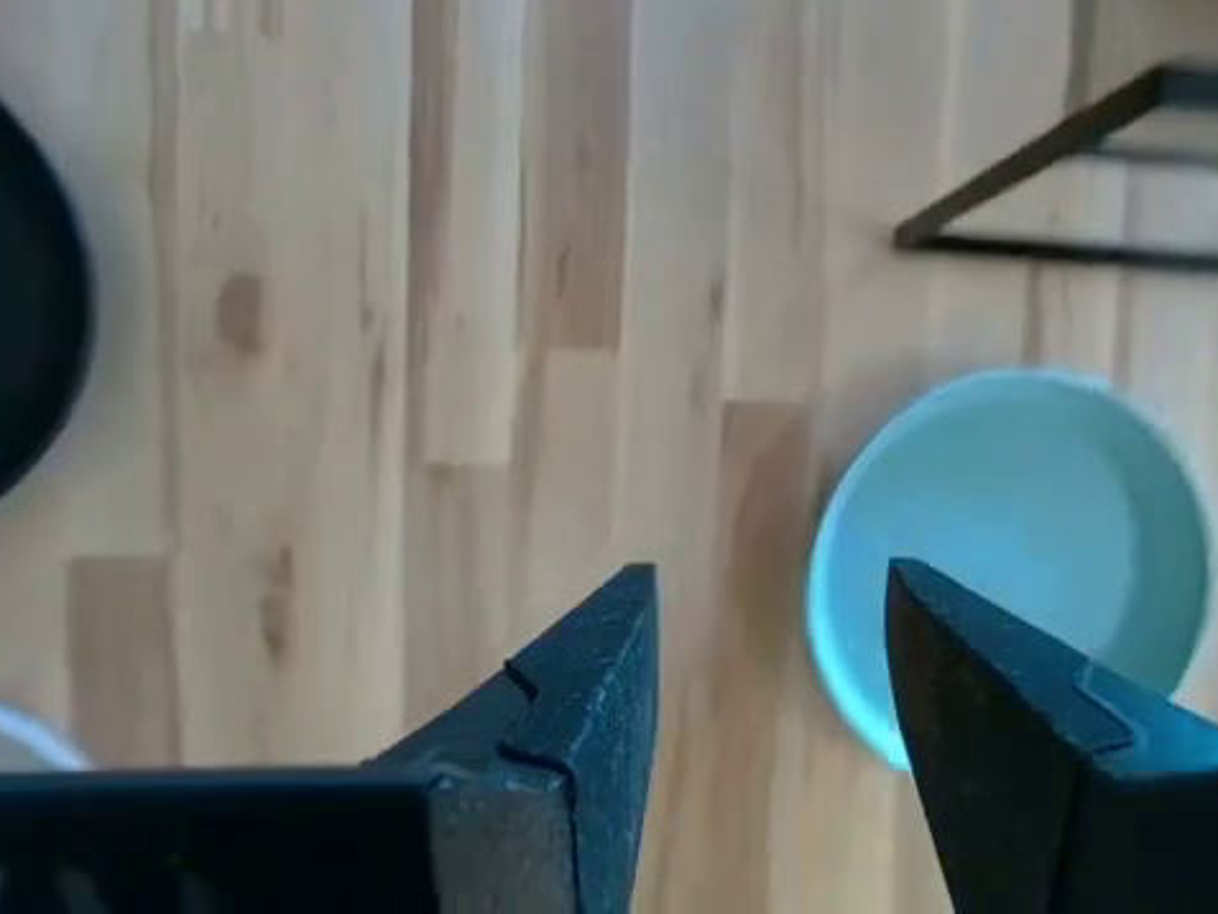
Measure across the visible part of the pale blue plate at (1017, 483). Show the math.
Real size: about 18.4 cm
Opposite edges: (808, 608), (1199, 497)
Size in the image = sqrt((1199 - 808)^2 + (608 - 497)^2) = 406 px
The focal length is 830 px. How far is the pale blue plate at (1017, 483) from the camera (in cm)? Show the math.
Depth = focal length * real size / size in the image = 830 * 18.4 / 406 = 37.6 cm
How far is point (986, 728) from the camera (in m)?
0.08
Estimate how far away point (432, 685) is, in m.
0.35
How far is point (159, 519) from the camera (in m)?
0.33
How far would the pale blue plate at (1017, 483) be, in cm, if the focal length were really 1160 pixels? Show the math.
Depth = focal length * real size / size in the image = 1160 * 18.4 / 406 = 52.6 cm
